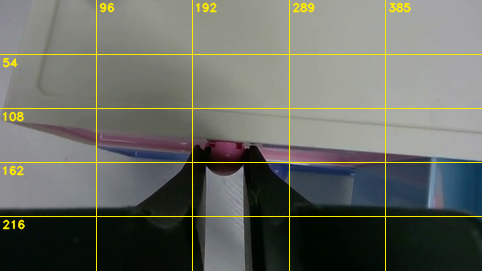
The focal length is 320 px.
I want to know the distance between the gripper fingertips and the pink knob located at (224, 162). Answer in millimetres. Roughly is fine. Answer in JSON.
{"estimate_mm": 20}
